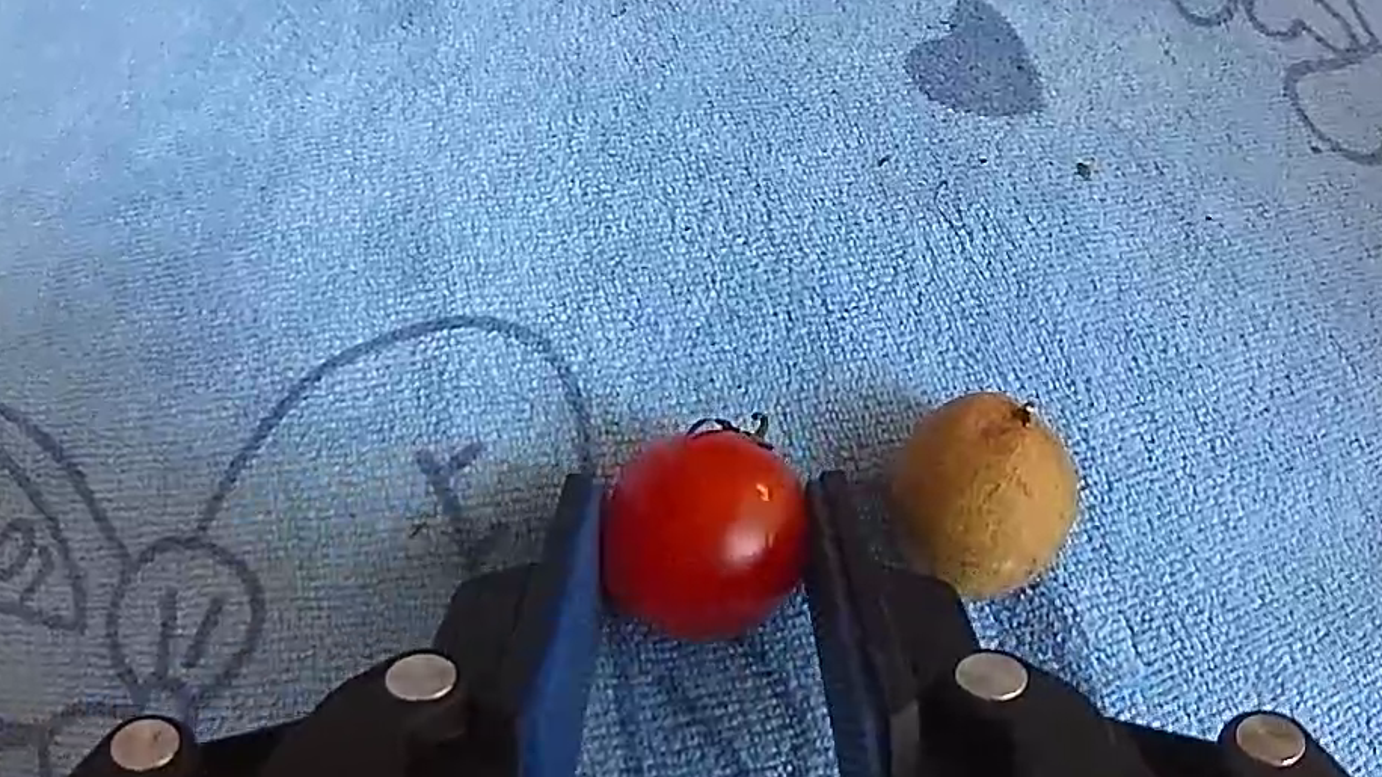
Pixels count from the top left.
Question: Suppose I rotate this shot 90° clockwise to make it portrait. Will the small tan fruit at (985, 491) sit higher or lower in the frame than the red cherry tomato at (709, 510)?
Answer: lower

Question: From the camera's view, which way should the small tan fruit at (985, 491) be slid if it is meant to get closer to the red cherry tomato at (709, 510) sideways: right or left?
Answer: left

